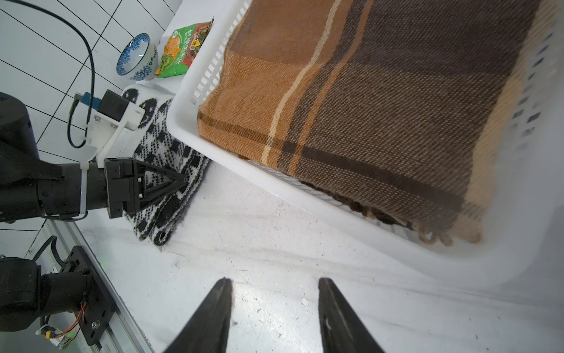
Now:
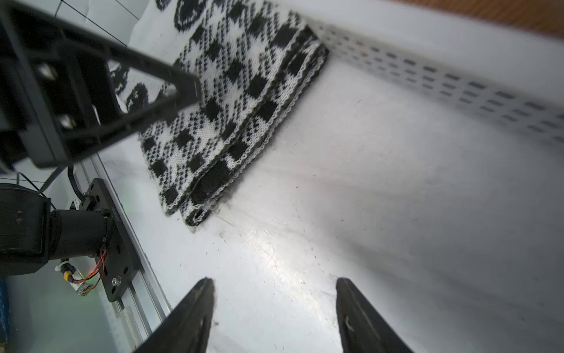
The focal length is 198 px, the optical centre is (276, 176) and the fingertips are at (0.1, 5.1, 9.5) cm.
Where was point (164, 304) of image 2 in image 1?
[138, 334]
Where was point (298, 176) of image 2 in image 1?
[219, 214]
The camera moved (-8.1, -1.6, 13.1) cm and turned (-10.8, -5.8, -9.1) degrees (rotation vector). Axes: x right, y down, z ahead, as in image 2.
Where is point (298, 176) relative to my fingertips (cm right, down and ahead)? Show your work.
In image 1: (219, 214)
Lens distortion: small
Without the rotation = (219, 214) rotated by (10.8, 5.8, 9.1) degrees = (239, 168)
Disparity in x = 239 - 298 = -59 px
Pixels from centre = 239 - 276 = -37 px
Depth = (focal length · move right - pixels from centre · move ahead) / disparity = (198 · (-8.1) - (-37) · 13.1) / (-59) = (-1603.8 - (-484.7)) / (-59) = -1119.1 / (-59) = 19.0 cm
Right of the camera = (x - centre x) · depth / focal length = (298 - 276) · 19.0 / 198 = 2.1 cm
Down from the camera = (y - centre y) · depth / focal length = (176 - 176) · 19.0 / 198 = 0.0 cm
Offset = (right, down, depth) - fingertips = (2.1, 0.0, 19.0) - (0.1, 5.1, 9.5) = (2.0, -5.1, 9.5) cm
Would the fingertips close on that exact spot? no
